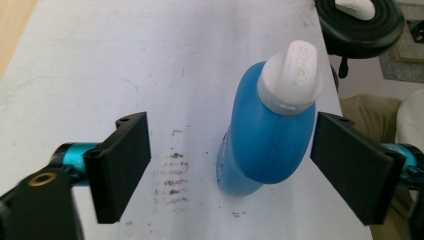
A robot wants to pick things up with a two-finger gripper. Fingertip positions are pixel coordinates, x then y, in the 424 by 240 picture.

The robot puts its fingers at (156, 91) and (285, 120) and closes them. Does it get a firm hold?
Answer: No

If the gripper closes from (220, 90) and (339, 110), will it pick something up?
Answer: Yes

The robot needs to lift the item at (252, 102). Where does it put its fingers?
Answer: [[210, 95], [347, 126]]

